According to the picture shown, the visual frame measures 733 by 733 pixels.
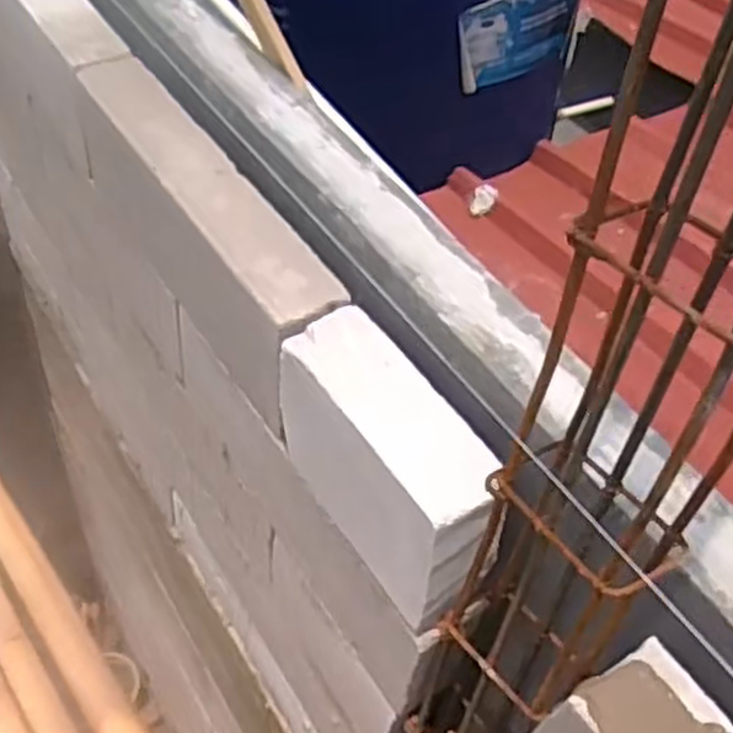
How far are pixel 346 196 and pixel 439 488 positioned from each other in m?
0.381

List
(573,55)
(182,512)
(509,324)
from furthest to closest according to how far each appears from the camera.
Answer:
(573,55) → (182,512) → (509,324)

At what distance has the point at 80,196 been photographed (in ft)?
5.058

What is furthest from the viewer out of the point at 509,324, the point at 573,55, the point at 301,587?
the point at 573,55

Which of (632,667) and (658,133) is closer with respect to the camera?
(632,667)

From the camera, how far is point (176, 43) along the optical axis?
125.8cm

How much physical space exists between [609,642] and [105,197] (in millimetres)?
1010

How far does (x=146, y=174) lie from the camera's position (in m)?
1.161

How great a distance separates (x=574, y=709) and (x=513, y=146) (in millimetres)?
1441

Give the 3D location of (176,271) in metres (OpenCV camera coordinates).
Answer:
(-0.260, -0.130, 1.214)

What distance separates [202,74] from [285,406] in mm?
480

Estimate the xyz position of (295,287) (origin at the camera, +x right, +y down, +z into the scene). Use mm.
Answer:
(-79, -89, 999)

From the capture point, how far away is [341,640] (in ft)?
3.852

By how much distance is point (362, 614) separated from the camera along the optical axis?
1.069 metres

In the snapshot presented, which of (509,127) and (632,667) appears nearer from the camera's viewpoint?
(632,667)

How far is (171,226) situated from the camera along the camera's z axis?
114.0 centimetres

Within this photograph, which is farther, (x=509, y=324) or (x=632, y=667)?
(x=509, y=324)

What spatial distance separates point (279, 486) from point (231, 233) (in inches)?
13.18

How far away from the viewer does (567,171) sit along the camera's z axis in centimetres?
199.7

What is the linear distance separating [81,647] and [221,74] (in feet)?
3.339

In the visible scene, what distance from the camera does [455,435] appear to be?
884 mm

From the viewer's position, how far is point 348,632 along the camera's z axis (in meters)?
1.139

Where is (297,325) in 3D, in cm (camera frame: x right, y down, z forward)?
(-7.6, -4.5, 97.3)
